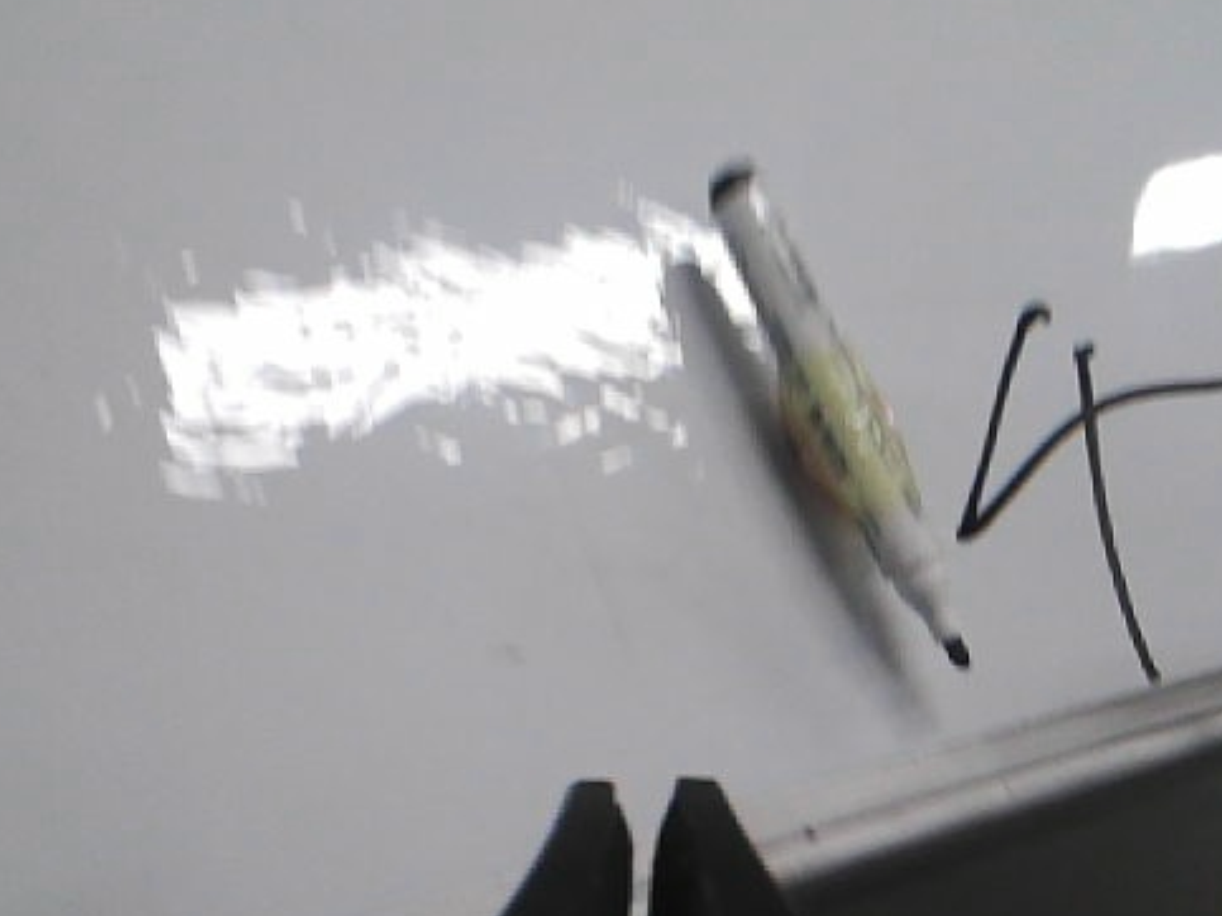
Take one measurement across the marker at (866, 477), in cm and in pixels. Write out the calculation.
True size ≈ 13.7 cm
Edges: (716, 176), (961, 667)
Size in pixels = √((961 − 716)² + (667 − 176)²) = 549 px
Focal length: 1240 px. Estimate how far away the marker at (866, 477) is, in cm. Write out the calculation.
Distance from the camera = focal length × true size ÷ size in pixels = 1240 × 13.7 ÷ 549 = 30.9 cm
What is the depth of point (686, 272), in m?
0.326
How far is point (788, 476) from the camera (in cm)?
31.6
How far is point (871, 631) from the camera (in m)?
0.309
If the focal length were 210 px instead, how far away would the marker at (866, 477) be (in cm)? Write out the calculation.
Distance from the camera = focal length × true size ÷ size in pixels = 210 × 13.7 ÷ 549 = 5.2 cm
